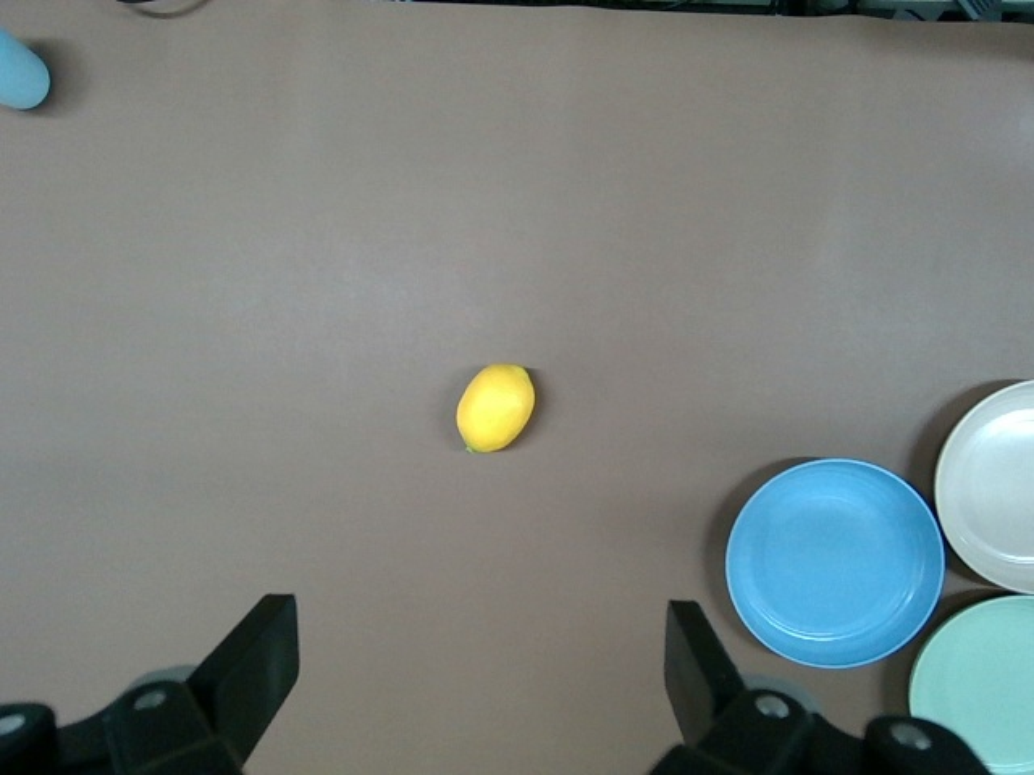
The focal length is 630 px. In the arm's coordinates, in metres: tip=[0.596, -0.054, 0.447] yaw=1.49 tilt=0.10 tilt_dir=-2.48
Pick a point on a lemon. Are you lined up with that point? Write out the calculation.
Lemon: at (496, 402)
Where the gripper would land: (542, 450)
Error right in the picture ≈ -0.037 m
Error up in the picture ≈ 0.048 m
Picture right, in the arm's axes = (cos(yaw), sin(yaw)) = (cos(1.49), sin(1.49)) = (0.081, 0.997)
Picture up, in the arm's axes = (-sin(yaw), cos(yaw)) = (-0.997, 0.081)
Move = error right · picture right + error up · picture up = -0.037 · (0.081, 0.997) + 0.048 · (-0.997, 0.081) = (-0.051, -0.033) m
Goal = tip + move = (0.596, -0.054) + (-0.051, -0.033) = (0.545, -0.087) m
Length of the move = √((-0.051)² + (-0.033)²) = 0.061 m
Lined up (within 0.02 m)? 0.061 ≥ 0.02, so no
